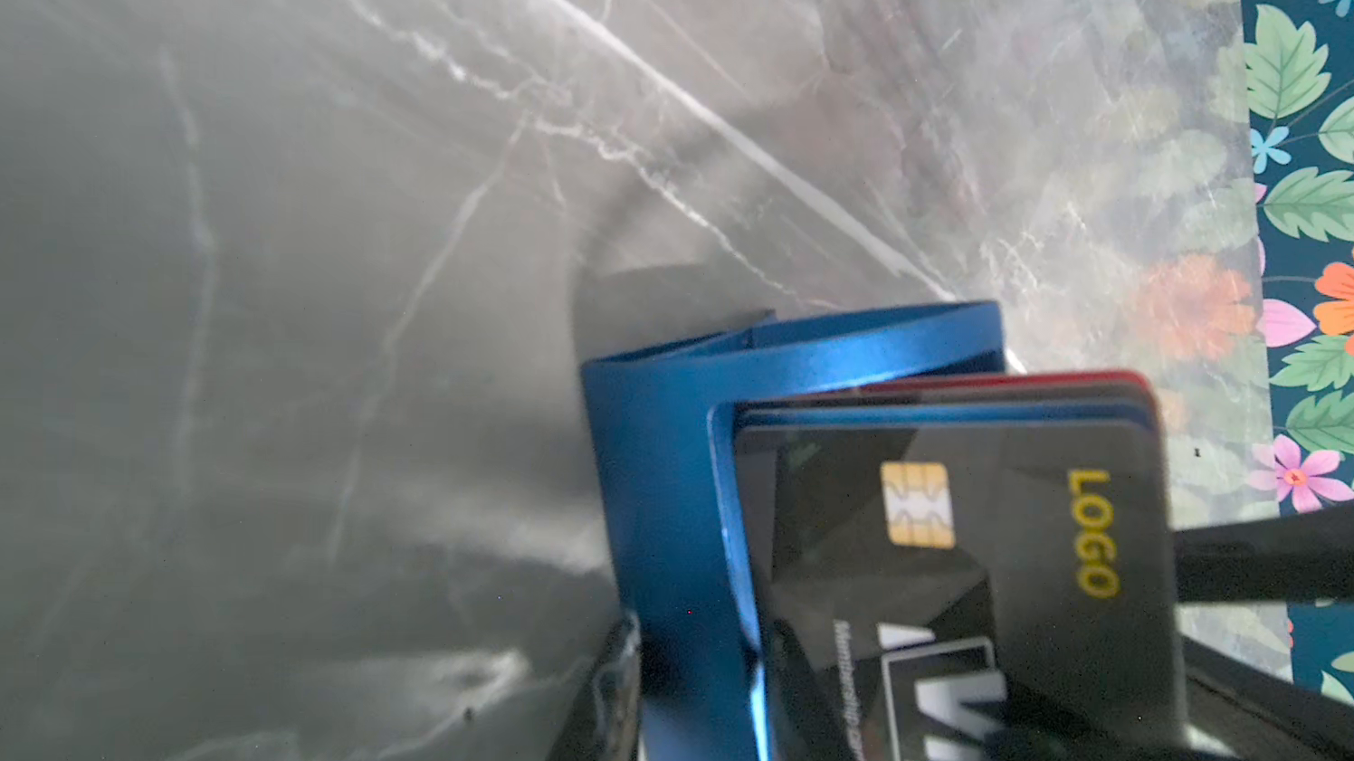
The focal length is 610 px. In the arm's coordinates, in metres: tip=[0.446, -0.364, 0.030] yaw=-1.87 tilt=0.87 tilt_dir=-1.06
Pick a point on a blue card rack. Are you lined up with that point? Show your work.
Blue card rack: pixel (668, 392)
Going straight down, the gripper lands at: (679, 629)
Gap right in the picture ≈ -0.015 m
Gap up in the picture ≈ 0.037 m
Picture right, in the arm's axes = (cos(yaw), sin(yaw)) = (cos(-1.87), sin(-1.87)) = (-0.295, -0.956)
Picture up, in the arm's axes = (-sin(yaw), cos(yaw)) = (0.956, -0.295)
Move = gap right × picture right + gap up × picture up = -0.015 × (-0.295, -0.956) + 0.037 × (0.956, -0.295) = (0.040, 0.003) m
New position = tip + move = (0.446, -0.364) + (0.040, 0.003) = (0.486, -0.361) m
Distance to move = √(0.040² + 0.003²) = 0.040 m
Lined up (within 0.02 m)? 0.040 ≥ 0.02, so no
